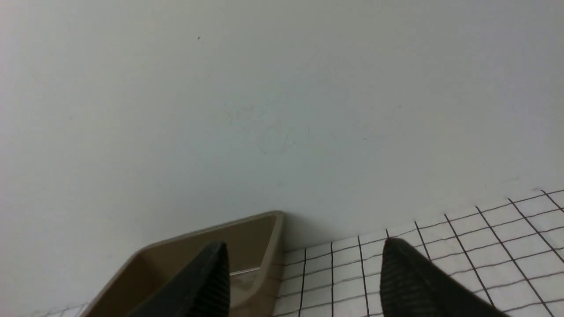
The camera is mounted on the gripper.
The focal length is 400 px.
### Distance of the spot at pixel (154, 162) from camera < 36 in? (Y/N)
Y

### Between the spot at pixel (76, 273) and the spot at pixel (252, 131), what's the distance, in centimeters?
48.5 cm

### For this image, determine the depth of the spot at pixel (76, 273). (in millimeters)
799 mm

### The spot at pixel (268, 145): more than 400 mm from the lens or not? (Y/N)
Y

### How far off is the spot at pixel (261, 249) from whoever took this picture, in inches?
27.3 in

